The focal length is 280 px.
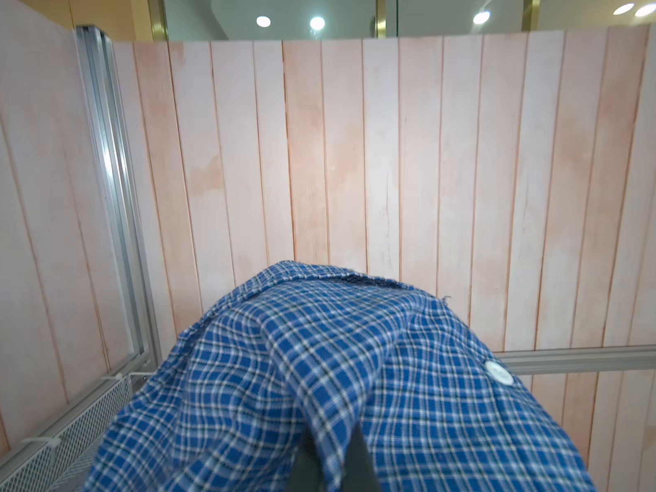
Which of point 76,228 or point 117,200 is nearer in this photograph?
point 76,228

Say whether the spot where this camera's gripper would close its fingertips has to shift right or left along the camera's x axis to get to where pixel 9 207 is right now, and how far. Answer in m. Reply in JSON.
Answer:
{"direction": "left", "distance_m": 0.380}

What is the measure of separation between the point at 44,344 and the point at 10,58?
13.21 inches

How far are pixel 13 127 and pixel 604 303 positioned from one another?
3.193 ft

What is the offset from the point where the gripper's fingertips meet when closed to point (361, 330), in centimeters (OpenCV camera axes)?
(1.1, -2.5, 0.2)

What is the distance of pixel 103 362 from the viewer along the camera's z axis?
0.452 m

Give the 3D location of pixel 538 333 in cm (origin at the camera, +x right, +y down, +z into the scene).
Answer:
(42.1, 16.3, 54.1)

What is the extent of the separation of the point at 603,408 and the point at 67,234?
1.025 metres

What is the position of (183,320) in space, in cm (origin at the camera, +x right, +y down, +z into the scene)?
(-28.0, 13.5, 53.8)

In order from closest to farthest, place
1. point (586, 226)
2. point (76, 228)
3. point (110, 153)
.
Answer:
1. point (76, 228)
2. point (110, 153)
3. point (586, 226)

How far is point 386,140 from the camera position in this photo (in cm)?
49.5

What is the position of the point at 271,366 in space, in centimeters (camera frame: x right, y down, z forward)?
(-1.9, 3.8, 9.4)

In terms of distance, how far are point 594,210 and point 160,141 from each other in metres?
0.796

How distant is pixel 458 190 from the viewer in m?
0.507

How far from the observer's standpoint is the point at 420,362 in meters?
0.105

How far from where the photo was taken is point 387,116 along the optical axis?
0.489 meters

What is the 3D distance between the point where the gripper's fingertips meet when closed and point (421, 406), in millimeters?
32

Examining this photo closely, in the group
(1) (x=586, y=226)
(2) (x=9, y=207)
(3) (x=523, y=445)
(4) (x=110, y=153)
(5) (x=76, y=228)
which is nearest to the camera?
(3) (x=523, y=445)

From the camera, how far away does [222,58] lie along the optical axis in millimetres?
473

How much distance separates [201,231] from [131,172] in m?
0.149

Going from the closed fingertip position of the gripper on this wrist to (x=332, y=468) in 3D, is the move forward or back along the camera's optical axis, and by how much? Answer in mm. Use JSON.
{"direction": "back", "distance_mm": 30}

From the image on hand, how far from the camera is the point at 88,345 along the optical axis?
16.82 inches

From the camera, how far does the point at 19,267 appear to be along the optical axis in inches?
13.44

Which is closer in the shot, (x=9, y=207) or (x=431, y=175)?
(x=9, y=207)

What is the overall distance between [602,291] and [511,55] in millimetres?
447

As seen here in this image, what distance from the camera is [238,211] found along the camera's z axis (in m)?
0.512
